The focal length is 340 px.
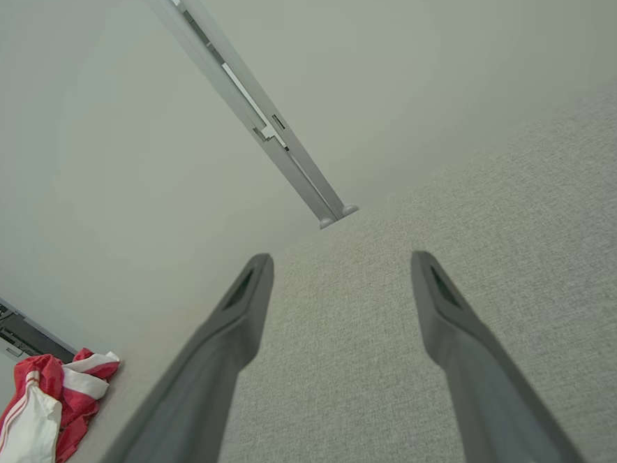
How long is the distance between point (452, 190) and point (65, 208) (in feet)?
3.064

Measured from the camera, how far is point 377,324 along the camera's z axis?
0.269m

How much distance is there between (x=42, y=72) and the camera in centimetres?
71.8

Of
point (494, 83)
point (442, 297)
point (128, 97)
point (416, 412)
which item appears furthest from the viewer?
point (128, 97)

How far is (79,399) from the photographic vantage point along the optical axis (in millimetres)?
455

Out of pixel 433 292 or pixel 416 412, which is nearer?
pixel 433 292

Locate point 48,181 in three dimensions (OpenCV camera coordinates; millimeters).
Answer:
(-627, -122, 853)

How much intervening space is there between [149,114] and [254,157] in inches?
9.19

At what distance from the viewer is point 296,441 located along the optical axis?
23.6cm

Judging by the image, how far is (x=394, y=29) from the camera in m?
0.611

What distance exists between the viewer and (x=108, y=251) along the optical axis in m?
0.950

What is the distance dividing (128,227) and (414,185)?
76.0 cm

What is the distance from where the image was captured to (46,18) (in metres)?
0.663

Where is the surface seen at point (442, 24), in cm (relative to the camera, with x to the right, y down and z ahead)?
(24.0, -37.0, 59.8)

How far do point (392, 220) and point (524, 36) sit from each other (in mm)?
495

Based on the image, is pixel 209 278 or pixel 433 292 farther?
pixel 209 278

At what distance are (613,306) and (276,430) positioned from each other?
0.232 metres

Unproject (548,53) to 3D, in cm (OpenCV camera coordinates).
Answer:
(44.0, -32.8, 59.9)

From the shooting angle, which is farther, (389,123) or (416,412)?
(389,123)

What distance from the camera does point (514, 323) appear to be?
0.202 metres

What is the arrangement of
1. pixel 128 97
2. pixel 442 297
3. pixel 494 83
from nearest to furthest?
pixel 442 297 < pixel 494 83 < pixel 128 97

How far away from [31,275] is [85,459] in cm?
84.4

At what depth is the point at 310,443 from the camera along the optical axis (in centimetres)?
22.8
